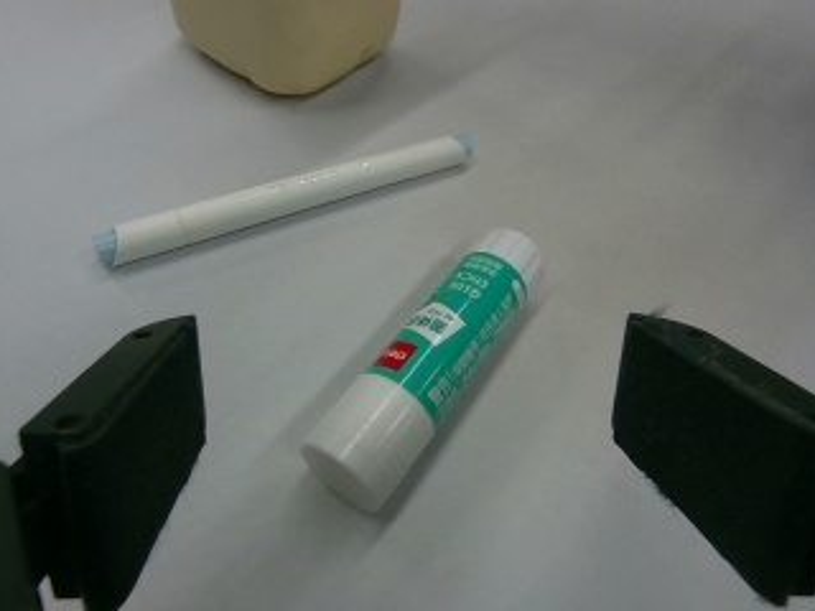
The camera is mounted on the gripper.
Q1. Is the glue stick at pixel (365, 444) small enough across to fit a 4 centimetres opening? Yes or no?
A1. Yes

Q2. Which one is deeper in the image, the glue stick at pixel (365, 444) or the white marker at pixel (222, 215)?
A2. The white marker is farther.

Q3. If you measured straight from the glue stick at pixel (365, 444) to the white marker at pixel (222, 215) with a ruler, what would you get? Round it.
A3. The distance is about 10 centimetres.

